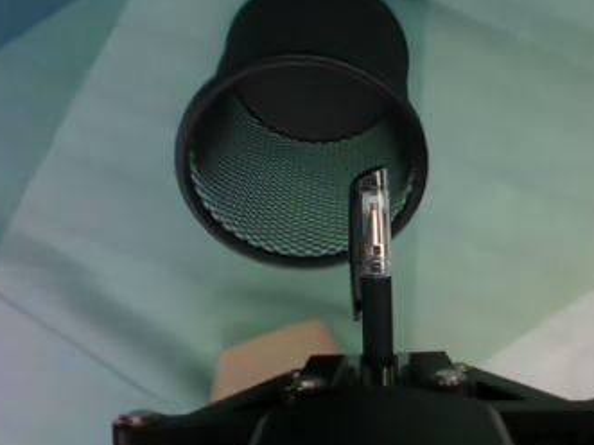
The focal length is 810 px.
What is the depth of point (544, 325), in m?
0.458
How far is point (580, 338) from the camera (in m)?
0.463
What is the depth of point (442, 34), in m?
0.368
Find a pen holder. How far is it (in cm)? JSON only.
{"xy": [298, 121], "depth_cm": 38.3}
